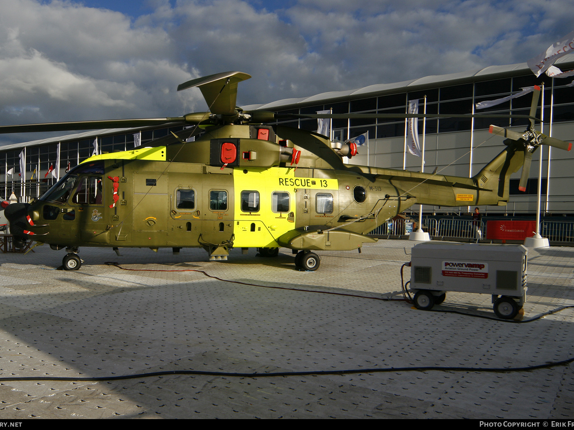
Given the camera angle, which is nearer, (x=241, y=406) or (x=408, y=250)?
(x=241, y=406)

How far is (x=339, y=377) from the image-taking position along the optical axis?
4318 mm

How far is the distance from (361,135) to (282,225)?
1532 cm

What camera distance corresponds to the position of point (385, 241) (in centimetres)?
2337

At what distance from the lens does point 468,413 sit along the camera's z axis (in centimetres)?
358

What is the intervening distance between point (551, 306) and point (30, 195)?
197ft

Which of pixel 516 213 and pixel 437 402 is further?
pixel 516 213

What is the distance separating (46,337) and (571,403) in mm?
6522

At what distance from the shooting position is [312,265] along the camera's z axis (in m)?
12.3

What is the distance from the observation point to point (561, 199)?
1023 inches

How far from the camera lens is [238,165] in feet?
39.2

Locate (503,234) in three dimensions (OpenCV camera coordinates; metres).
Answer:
(12.47, 1.13, 22.22)

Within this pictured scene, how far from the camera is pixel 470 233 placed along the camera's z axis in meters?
25.6

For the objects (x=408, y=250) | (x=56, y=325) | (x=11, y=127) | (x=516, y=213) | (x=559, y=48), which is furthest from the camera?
(x=516, y=213)

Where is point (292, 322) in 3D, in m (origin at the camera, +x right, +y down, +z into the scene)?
(0.09, 1.84, 6.48)

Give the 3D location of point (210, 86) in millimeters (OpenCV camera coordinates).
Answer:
(-1681, -2812, 8255)

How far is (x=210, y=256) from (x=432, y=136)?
935 inches

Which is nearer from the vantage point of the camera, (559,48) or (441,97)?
(559,48)

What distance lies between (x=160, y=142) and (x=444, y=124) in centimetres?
2412

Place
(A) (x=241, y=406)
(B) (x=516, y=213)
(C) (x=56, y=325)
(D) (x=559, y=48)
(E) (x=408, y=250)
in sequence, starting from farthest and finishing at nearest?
(B) (x=516, y=213) → (E) (x=408, y=250) → (D) (x=559, y=48) → (C) (x=56, y=325) → (A) (x=241, y=406)

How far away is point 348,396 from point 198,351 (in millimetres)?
2148

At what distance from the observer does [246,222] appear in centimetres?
1205

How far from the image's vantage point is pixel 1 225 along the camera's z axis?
23.4m
